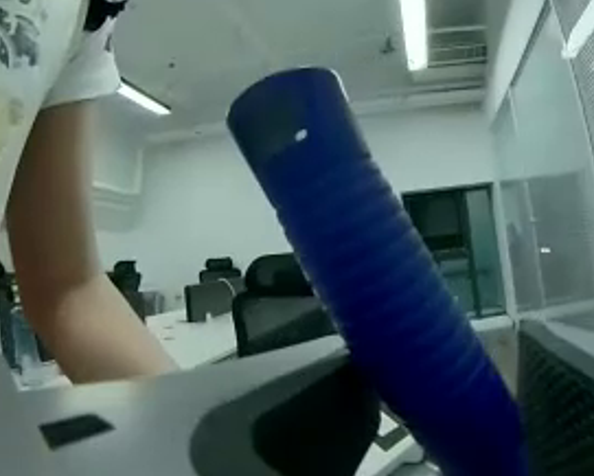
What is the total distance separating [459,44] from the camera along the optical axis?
10.393 feet

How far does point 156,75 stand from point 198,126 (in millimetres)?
969

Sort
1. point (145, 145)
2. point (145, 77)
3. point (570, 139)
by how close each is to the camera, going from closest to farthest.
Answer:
point (570, 139) < point (145, 77) < point (145, 145)

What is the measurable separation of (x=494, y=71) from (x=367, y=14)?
1622 millimetres

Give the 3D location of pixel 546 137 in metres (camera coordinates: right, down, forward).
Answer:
(1.597, -0.629, 1.666)

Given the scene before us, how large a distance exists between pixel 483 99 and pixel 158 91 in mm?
4713

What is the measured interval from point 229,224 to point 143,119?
2277mm

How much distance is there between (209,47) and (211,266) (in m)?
2.887

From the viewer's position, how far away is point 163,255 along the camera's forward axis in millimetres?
5652

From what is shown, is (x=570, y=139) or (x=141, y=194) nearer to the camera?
(x=570, y=139)

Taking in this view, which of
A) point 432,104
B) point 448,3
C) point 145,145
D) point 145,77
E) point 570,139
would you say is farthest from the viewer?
point 145,145

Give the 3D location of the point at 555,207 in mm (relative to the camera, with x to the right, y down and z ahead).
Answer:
(1662, -138, 1723)

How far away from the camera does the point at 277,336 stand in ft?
5.154

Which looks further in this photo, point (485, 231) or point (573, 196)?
point (485, 231)

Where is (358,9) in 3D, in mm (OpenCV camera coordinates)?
(498, -2510, 3157)

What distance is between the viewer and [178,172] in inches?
217.99

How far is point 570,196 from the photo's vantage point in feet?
4.717

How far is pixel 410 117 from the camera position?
413.2cm

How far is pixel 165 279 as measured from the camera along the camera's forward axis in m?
5.636

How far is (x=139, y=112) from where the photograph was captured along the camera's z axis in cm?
532.6

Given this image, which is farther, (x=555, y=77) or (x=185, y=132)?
(x=185, y=132)

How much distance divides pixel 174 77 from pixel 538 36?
460.2cm

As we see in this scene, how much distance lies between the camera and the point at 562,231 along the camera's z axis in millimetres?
1662
